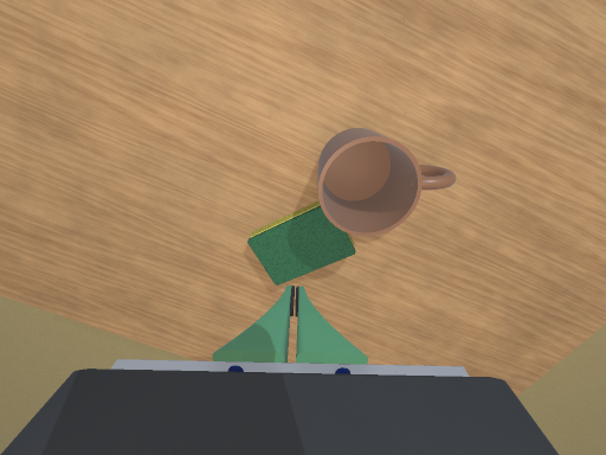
depth to the mug @ (373, 181) (centimetres) = 26.5
camera range to the surface at (198, 111) (centimetres) = 25.1
camera-to-surface at (404, 136) distance (centimetres) = 25.1
measured depth of the surface at (385, 85) (centimetres) = 23.4
the sponge @ (300, 244) distance to camera (centimetres) = 27.5
sensor-to-surface at (487, 226) distance (centimetres) = 28.2
